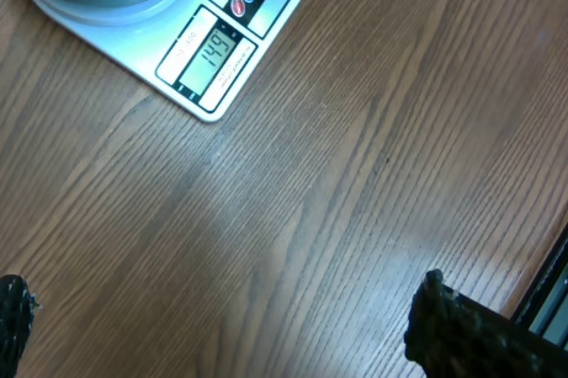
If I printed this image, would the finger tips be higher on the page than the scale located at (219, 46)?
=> no
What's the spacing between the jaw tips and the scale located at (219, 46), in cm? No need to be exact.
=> 25 centimeters
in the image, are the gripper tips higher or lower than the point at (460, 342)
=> higher
